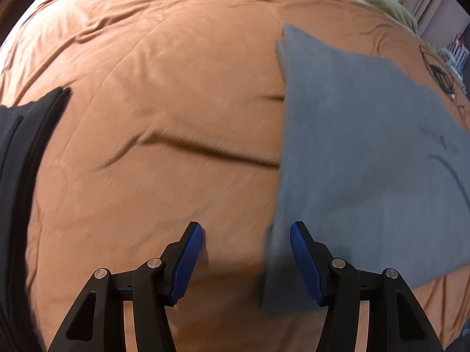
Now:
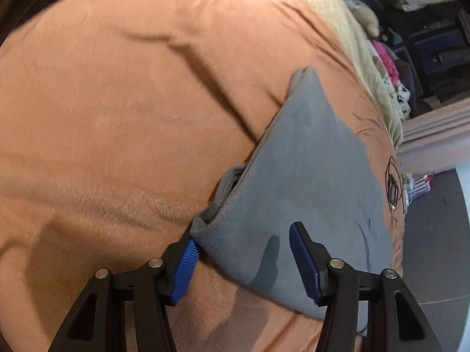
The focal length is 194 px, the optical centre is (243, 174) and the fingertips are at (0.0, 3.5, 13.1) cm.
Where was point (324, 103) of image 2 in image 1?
[326, 52]
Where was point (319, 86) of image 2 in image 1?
[308, 39]
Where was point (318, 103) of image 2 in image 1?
[320, 59]
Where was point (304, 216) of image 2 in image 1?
[368, 211]
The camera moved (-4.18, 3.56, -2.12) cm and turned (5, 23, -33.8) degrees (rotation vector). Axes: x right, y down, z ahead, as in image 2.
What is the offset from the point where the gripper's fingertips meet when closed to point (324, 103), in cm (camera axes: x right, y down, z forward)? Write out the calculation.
Match in image 1: (326, 52)
Lens distortion: too large to triangulate
Depth ≈ 26.2 cm
Right of the camera ≈ 12.2 cm
Down from the camera ≈ -10.7 cm
Offset = (right, down, depth) - fingertips = (12.2, -10.7, 26.2) - (0.0, 3.5, 13.1) = (12.2, -14.2, 13.1) cm
Between the fingers? no
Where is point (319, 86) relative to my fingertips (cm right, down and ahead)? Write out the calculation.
Match in image 1: (308, 39)
Lens distortion: too large to triangulate
Depth ≈ 26.8 cm
Right of the camera ≈ 11.9 cm
Down from the camera ≈ -13.9 cm
Offset = (right, down, depth) - fingertips = (11.9, -13.9, 26.8) - (0.0, 3.5, 13.1) = (11.9, -17.4, 13.7) cm
Between the fingers? no
